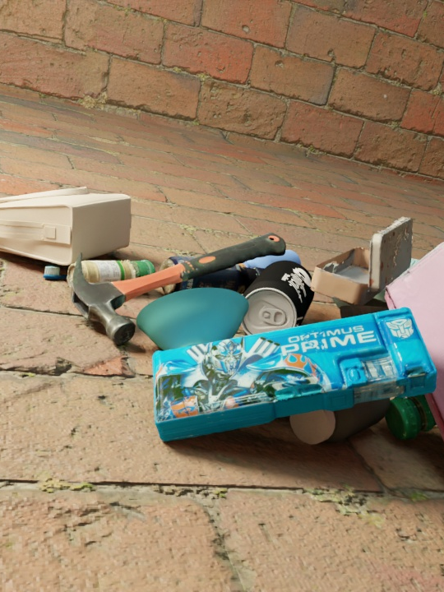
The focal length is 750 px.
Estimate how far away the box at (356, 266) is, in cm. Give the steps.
Opposite edges: (312, 289), (412, 233)
Real size ≈ 15.5 cm
Apparent size = √((412 − 312)² + (289 − 233)²) = 115 px
Distance = focal length × real size / apparent size = 750 × 15.5 / 115 = 101.1 cm
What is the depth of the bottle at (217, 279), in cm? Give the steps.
Opposite edges: (162, 292), (260, 269)
Real size ≈ 13.9 cm
Apparent size = √((260 − 162)² + (292 − 269)²) = 101 px
Distance = focal length × real size / apparent size = 750 × 13.9 / 101 = 103.2 cm
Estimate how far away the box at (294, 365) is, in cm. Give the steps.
Opposite edges: (153, 398), (427, 349)
Real size ≈ 26.2 cm
Apparent size = √((427 − 153)² + (398 − 349)²) = 278 px
Distance = focal length × real size / apparent size = 750 × 26.2 / 278 = 70.7 cm
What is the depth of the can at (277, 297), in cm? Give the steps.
Opposite edges: (277, 261), (277, 330)
Real size ≈ 8.8 cm
Apparent size = 330 − 261 = 69 px
Distance = focal length × real size / apparent size = 750 × 8.8 / 69 = 95.7 cm
